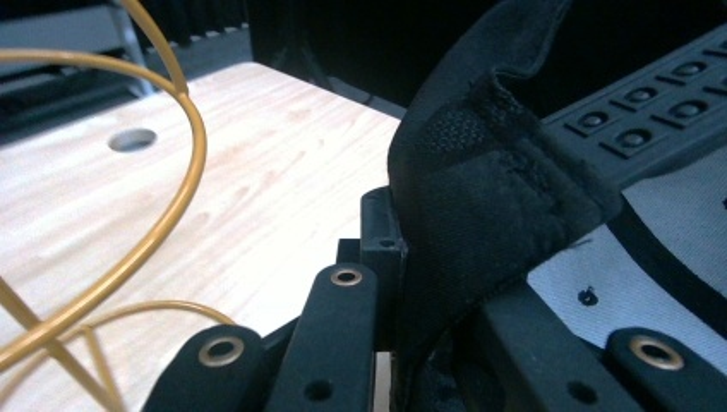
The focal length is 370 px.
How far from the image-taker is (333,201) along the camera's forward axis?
1.222 ft

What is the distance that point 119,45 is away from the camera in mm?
1545

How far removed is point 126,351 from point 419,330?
253mm

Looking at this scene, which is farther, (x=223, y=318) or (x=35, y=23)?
(x=35, y=23)

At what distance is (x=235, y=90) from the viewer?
21.19 inches

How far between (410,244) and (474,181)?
0.020 metres

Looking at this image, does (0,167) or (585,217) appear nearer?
(585,217)

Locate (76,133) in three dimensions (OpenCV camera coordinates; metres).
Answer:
(-0.338, -0.086, 0.434)

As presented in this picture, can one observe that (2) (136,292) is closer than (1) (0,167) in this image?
Yes

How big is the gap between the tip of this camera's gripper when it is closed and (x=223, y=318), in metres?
0.205

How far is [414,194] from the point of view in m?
0.089

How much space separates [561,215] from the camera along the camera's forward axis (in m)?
0.069

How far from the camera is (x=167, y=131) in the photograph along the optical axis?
44.8 centimetres

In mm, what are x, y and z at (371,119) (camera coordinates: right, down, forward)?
(10, -117, 499)

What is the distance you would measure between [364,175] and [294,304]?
0.173m

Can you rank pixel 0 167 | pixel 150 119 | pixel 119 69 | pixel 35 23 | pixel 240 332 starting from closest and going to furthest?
pixel 240 332 < pixel 119 69 < pixel 0 167 < pixel 150 119 < pixel 35 23

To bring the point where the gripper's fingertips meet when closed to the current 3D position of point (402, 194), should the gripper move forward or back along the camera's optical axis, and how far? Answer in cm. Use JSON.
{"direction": "back", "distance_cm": 2.0}

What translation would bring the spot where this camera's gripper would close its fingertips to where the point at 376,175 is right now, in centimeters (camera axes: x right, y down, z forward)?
(0.4, -4.1, 29.5)

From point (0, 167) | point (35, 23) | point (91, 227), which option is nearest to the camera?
point (91, 227)

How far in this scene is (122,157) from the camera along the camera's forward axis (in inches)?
16.00

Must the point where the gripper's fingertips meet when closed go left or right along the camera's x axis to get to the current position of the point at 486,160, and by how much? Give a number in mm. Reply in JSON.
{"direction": "right", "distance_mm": 17}

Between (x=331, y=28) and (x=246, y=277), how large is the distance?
4.804 ft

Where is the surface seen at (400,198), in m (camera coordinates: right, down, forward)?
(0.009, -0.002, 0.094)

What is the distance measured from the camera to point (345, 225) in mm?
349

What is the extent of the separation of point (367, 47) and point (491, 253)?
1569 mm

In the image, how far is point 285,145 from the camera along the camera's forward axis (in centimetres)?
44.3

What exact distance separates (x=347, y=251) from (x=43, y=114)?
2.006 metres
